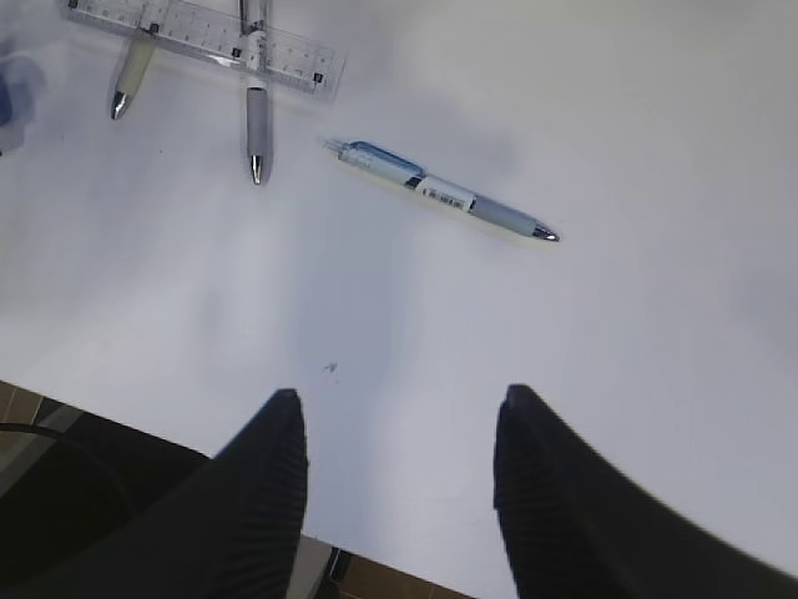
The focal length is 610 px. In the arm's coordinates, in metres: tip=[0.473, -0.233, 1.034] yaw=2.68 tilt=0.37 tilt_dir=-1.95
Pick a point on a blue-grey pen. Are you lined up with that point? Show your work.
Blue-grey pen: at (362, 155)
Spot straight below the gripper: (400, 294)
Error right in the image ≈ -0.022 m
Error up in the image ≈ 0.083 m
Image right, in the arm's axes = (cos(yaw), sin(yaw)) = (cos(2.68), sin(2.68)) = (-0.895, 0.445)
Image up, in the arm's axes = (-sin(yaw), cos(yaw)) = (-0.445, -0.895)
Move = error right × image right + error up × image up = -0.022 × (-0.895, 0.445) + 0.083 × (-0.445, -0.895) = (-0.017, -0.084) m
New position = tip + move = (0.473, -0.233) + (-0.017, -0.084) = (0.456, -0.317) m
Distance to move = √((-0.017)² + (-0.084)²) = 0.086 m
Lined up (within 0.02 m)? 0.086 ≥ 0.02, so no
